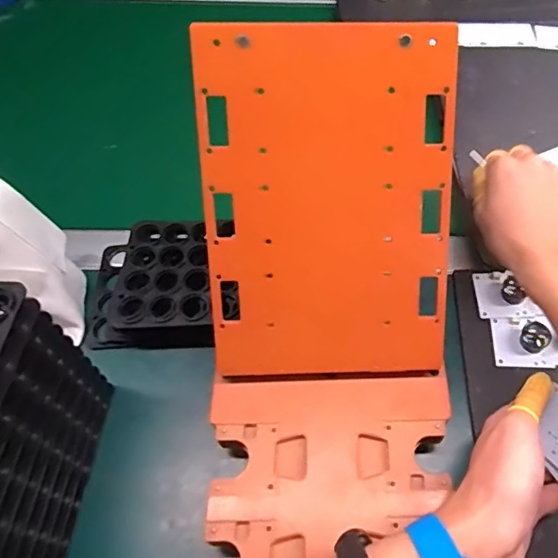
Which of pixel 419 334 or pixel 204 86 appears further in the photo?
pixel 419 334

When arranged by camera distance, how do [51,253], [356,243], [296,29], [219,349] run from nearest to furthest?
[296,29] < [356,243] < [219,349] < [51,253]

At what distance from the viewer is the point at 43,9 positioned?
752 mm

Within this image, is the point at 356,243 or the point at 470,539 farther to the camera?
the point at 356,243

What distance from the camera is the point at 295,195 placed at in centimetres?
34.0

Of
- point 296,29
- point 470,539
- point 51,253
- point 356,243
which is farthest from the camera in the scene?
point 51,253

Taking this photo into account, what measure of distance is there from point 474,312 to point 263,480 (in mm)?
217

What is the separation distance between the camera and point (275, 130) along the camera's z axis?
32.6 centimetres

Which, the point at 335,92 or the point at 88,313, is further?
the point at 88,313

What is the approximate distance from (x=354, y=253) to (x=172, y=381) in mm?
186

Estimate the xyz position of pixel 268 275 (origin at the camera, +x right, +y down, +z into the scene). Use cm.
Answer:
(-0.6, -0.3, 35.9)

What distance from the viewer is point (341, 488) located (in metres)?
0.354

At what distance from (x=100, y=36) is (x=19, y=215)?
1.615 ft

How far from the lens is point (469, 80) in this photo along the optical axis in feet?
1.789

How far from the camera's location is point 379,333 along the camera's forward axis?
0.365 m

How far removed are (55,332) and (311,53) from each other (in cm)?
23.4

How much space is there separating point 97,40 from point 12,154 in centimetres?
22.1

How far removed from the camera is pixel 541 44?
1.955 feet

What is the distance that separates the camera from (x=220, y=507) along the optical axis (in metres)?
0.354

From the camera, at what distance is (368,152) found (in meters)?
0.326

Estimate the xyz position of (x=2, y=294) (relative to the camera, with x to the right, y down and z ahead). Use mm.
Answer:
(-150, 7, 312)

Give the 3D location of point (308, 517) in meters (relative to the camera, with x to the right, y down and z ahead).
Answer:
(0.021, 0.151, 0.348)

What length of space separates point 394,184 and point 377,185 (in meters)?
0.011
